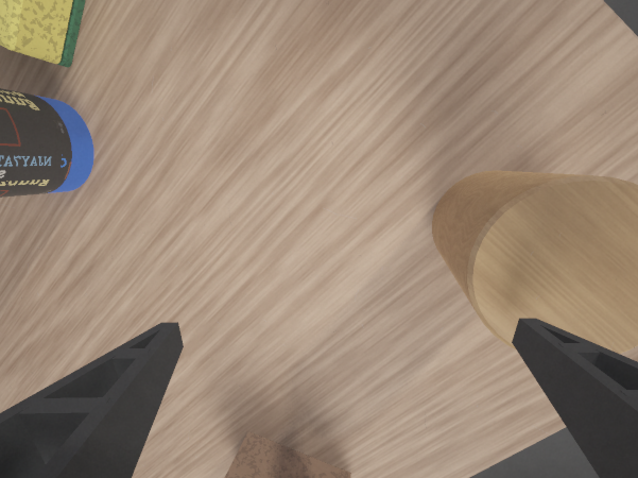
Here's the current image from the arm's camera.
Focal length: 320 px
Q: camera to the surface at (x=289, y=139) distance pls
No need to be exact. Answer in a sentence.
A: The depth of the surface at (x=289, y=139) is 174 mm.
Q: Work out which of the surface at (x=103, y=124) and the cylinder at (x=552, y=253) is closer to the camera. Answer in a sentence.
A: In this photo, of the surface at (x=103, y=124) and the cylinder at (x=552, y=253), the one closer to the camera is the cylinder at (x=552, y=253).
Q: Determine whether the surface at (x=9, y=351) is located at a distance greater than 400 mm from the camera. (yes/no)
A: no
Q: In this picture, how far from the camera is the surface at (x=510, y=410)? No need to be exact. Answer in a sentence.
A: Along the camera's viewing axis, the surface at (x=510, y=410) is 184 mm out.
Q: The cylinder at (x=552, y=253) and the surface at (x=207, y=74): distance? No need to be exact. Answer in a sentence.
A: Going straight from the cylinder at (x=552, y=253) to the surface at (x=207, y=74) covers 179 mm.
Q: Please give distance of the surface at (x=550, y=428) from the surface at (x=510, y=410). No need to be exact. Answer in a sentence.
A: In the real scene, the surface at (x=550, y=428) and the surface at (x=510, y=410) are separated by 23 mm, point to point.
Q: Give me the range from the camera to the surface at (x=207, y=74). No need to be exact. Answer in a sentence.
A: From the lens, the surface at (x=207, y=74) is about 175 mm away.
